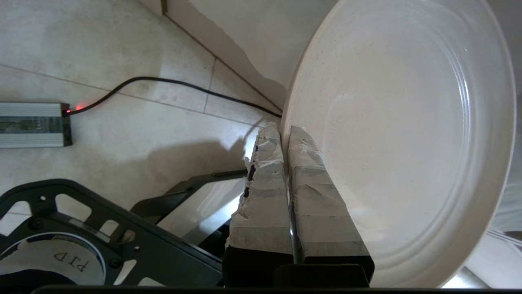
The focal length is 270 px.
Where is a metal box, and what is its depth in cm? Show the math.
Position in the image: (32, 125)
Edge pixels: (36, 102), (36, 147)
Apparent size = 147 - 102 = 45 px
Real size ≈ 9.7 cm
Distance from the camera = focal length * real size / apparent size = 270 * 9.7 / 45 = 58.2 cm
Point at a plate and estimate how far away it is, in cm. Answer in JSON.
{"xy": [408, 143], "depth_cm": 18.0}
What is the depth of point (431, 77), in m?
0.177
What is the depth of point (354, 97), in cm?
16.1
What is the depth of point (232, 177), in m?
0.534
